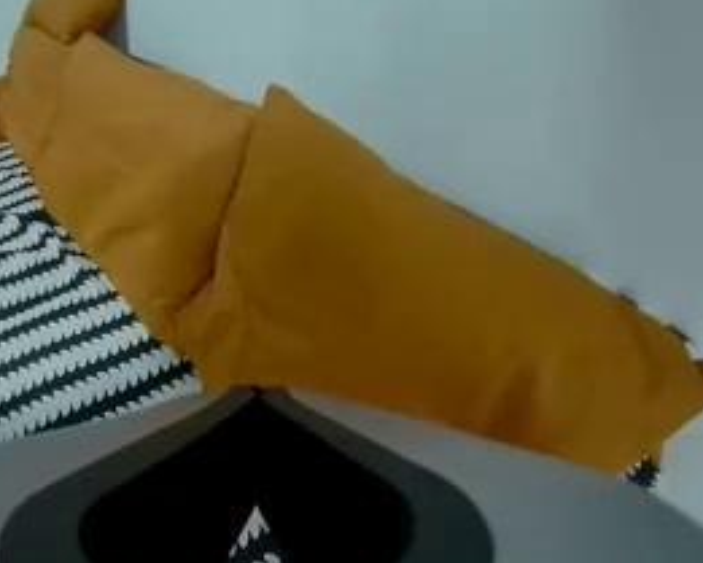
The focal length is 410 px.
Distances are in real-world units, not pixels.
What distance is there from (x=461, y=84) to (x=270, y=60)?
0.868 feet

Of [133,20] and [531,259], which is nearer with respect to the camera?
[531,259]

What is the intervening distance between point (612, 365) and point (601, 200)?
6.04 inches

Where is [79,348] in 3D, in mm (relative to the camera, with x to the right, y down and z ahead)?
(-407, 120, 541)

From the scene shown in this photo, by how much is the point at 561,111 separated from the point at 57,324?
0.730 metres

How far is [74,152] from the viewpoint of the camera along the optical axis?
21.74 inches

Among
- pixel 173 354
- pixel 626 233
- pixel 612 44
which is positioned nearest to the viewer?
pixel 612 44

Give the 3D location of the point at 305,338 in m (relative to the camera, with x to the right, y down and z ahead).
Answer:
(-0.043, 0.054, 0.390)

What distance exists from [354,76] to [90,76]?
45.9 centimetres

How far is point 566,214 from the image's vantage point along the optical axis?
378mm

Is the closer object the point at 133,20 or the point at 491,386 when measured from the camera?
the point at 491,386

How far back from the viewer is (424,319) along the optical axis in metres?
0.328

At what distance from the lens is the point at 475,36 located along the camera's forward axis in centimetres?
33.2

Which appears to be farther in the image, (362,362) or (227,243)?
(227,243)

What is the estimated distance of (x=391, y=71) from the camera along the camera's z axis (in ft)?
1.304

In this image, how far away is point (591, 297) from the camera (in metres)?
0.311

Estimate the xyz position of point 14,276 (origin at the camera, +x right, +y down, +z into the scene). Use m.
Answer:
(-0.602, 0.017, 0.586)

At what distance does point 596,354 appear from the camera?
288 mm

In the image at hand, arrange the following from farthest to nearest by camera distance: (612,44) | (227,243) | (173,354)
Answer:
(173,354) → (227,243) → (612,44)

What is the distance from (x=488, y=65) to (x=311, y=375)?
13.17 inches

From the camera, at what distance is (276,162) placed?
39.1cm

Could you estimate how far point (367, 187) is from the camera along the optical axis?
1.168 ft

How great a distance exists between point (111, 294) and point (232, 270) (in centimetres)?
31.2
